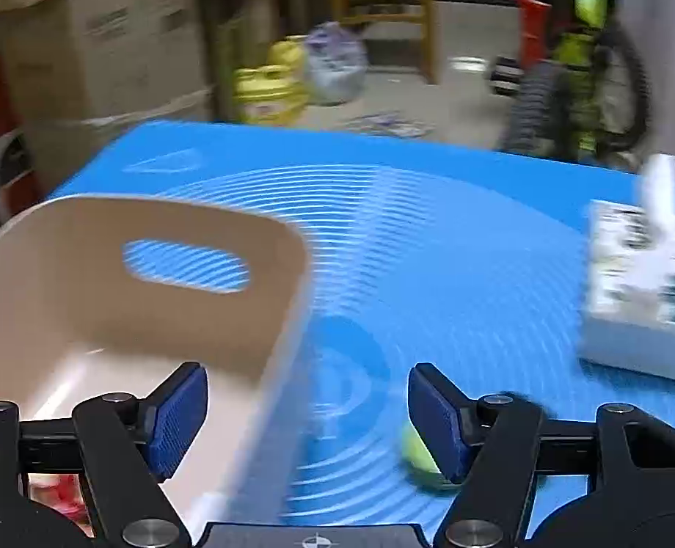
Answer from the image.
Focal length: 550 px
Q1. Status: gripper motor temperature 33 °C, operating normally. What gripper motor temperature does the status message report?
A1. The status message reports a gripper motor temperature of 33 °C.

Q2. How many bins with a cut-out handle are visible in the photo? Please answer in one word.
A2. One

Q3. Which is closer: the surface at (578,447), the tissue box seen at (646,292)?
A3. the surface at (578,447)

Q4. The tissue box seen at (646,292) to the surface at (175,31), how far?
A4. 109.7 cm

Q5. how far away is the surface at (455,129) from the camera in this shot
A5. 160.7 cm

Q6. distance from camera to the surface at (471,103)?
A6. 176.3 cm

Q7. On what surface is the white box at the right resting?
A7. It is resting on a bright blue tabletop or covering marked with lighter curved lines.

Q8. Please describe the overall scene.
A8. A robotic gripper with two dark, blue-padded fingers is positioned above a blue table. A beige bin with a cut-out handle stands on the left, a round green object lies partly behind the right finger, and a white box is at the right edge. In the background are cardboard boxes, yellow containers and a bicycle with a yellow-green frame.

